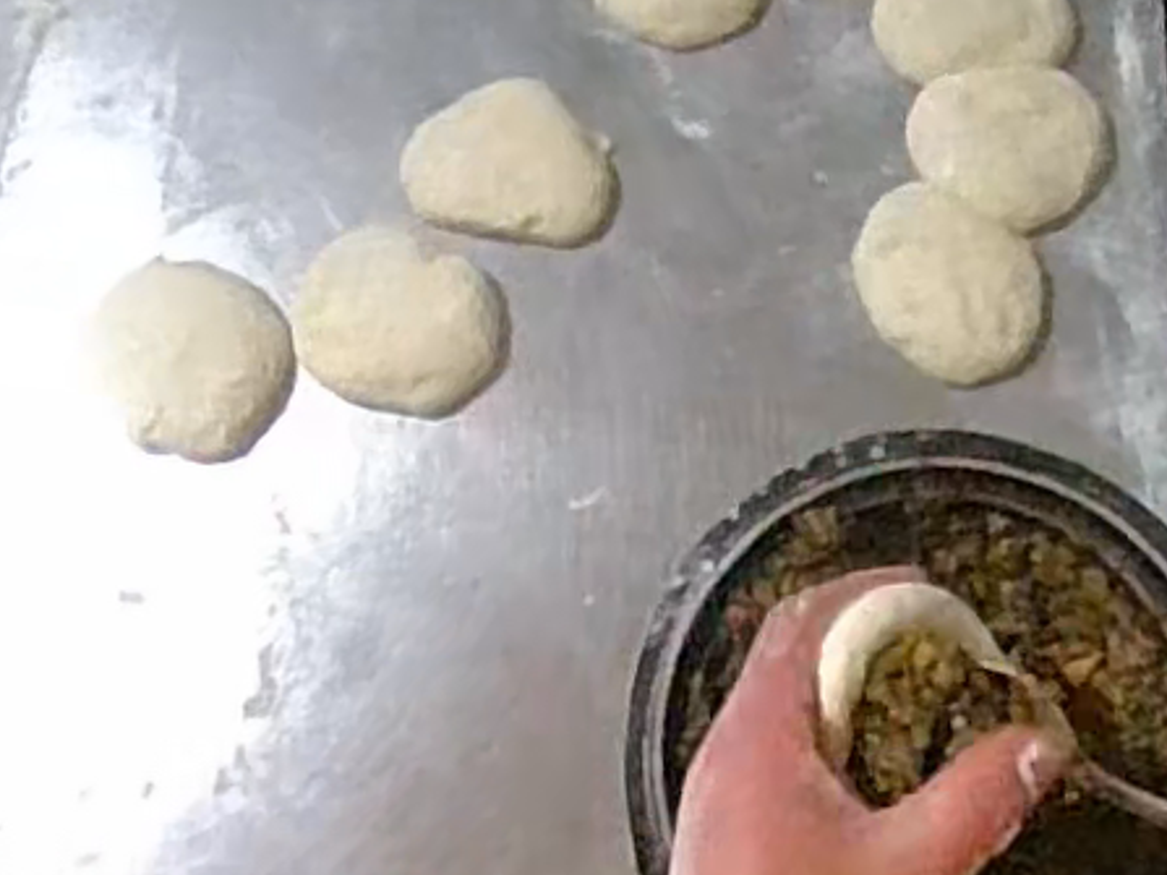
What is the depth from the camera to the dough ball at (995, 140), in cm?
61.1
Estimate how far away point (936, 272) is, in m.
0.57
